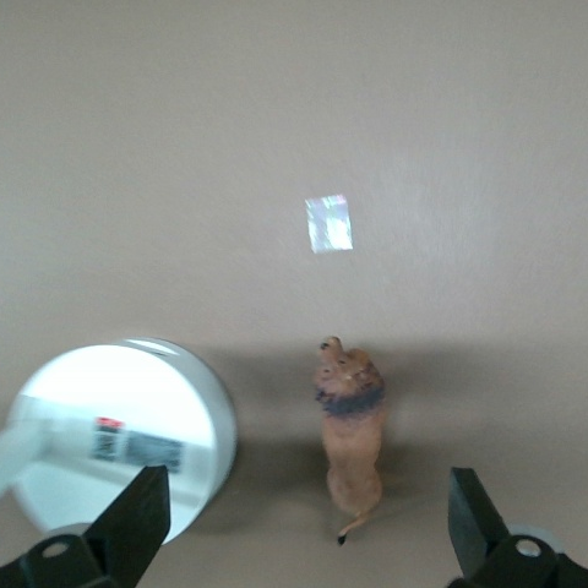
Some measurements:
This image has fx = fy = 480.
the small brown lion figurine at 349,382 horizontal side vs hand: Right.
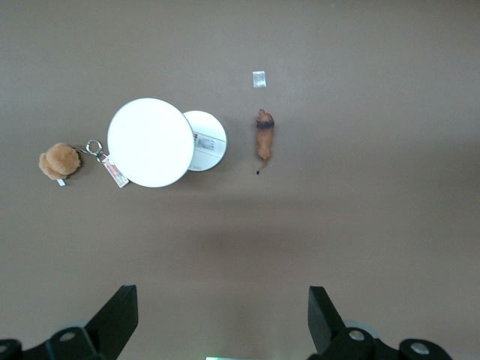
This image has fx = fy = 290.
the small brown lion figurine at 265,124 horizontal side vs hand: Right.
